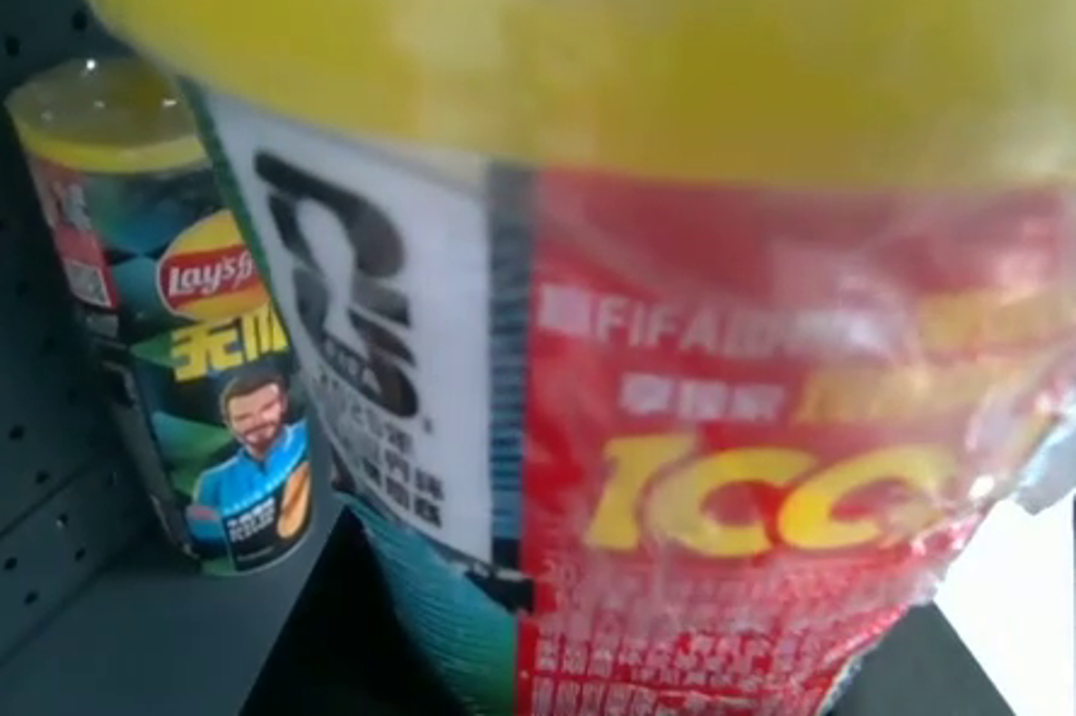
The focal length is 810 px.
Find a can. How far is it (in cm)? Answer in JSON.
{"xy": [175, 310], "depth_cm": 24.8}
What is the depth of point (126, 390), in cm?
26.6
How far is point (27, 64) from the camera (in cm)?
24.0
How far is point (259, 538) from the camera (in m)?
0.323
